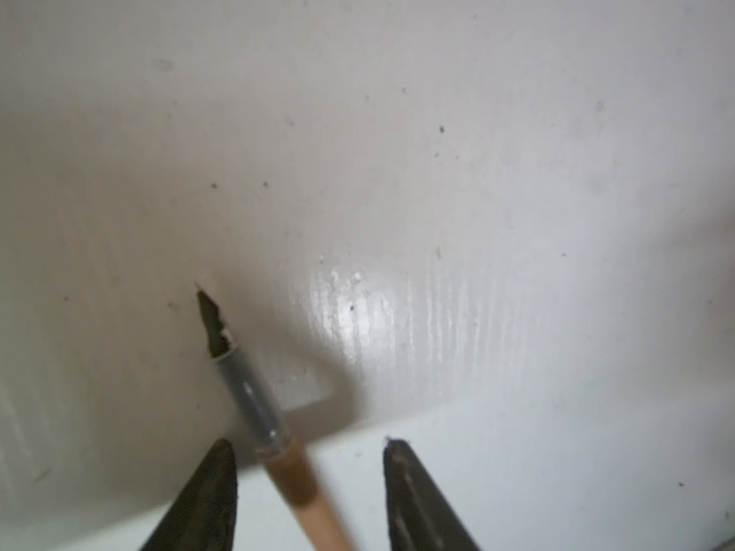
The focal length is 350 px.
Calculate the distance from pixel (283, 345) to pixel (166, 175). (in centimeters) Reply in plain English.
Around 4.9 cm, point to point.
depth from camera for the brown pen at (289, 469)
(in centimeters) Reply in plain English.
Looks like 10.4 cm.
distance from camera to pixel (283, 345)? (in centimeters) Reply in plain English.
9.3 cm from the camera.
